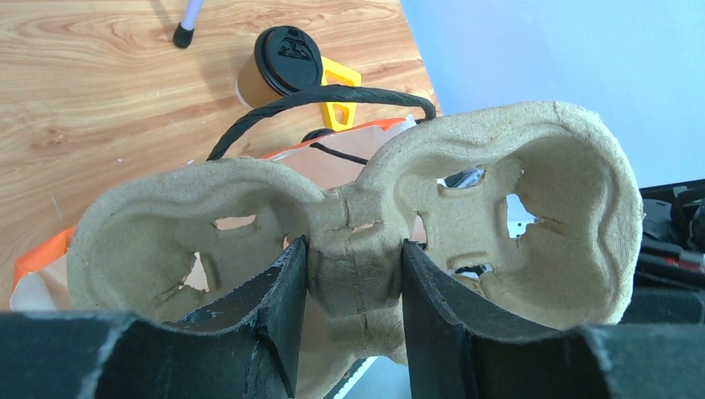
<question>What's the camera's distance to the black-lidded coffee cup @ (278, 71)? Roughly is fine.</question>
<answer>Roughly 402 mm</answer>
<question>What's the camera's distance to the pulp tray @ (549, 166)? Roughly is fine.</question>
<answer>Roughly 142 mm</answer>
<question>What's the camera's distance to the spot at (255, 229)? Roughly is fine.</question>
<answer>Roughly 150 mm</answer>
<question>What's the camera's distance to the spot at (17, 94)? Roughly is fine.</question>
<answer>Roughly 322 mm</answer>
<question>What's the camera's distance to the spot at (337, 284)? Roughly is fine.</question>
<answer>Roughly 133 mm</answer>
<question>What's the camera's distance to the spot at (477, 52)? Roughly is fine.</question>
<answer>Roughly 777 mm</answer>
